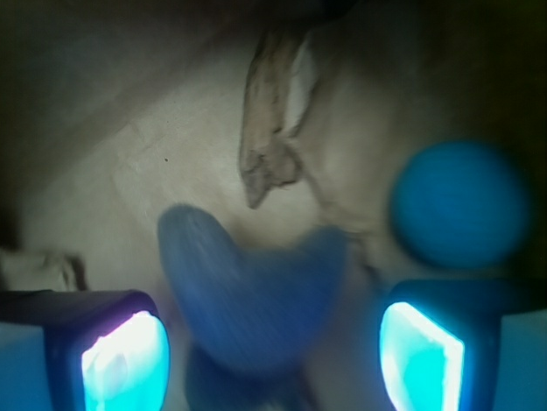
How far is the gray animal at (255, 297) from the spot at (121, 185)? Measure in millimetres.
75 mm

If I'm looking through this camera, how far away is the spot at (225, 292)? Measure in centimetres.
7.0 cm

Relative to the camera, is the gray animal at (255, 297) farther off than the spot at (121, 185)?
no

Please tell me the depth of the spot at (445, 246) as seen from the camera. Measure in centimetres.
8.9 cm

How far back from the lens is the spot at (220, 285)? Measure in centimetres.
7.0 cm

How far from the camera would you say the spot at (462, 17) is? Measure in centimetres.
8.7 cm

